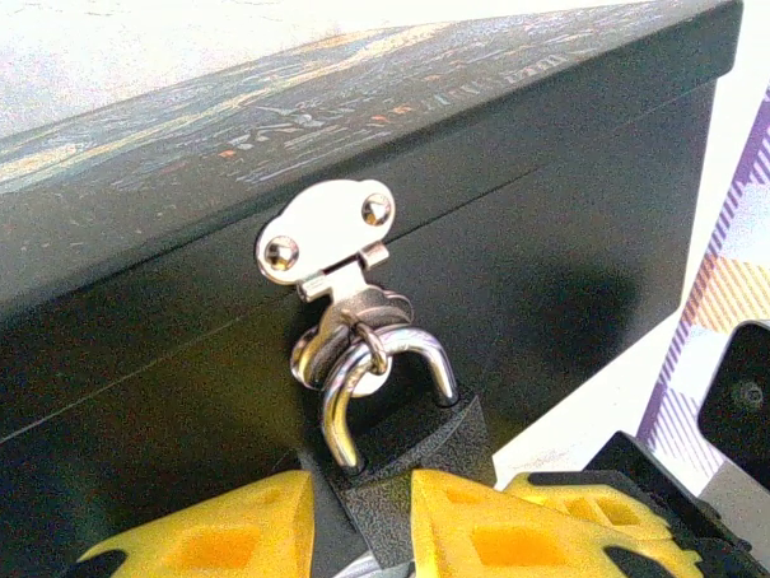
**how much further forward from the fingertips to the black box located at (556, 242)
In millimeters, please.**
32 mm forward.

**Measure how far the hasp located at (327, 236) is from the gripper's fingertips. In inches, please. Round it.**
About 2 in straight-line.

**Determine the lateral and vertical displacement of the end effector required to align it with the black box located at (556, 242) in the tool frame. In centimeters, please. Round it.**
Move the gripper 4 cm to the right and 4 cm up.

